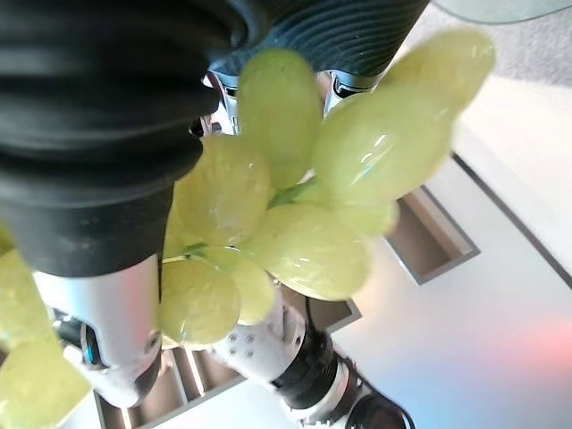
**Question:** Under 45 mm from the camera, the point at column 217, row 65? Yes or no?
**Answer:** no

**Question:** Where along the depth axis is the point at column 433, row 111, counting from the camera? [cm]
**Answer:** 6.9 cm

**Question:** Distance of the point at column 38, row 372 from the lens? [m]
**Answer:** 0.089 m

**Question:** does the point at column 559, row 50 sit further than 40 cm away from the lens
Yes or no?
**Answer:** yes

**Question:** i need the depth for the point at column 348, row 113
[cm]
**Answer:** 8.0 cm

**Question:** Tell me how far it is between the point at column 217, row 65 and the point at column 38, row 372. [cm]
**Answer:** 10.6 cm

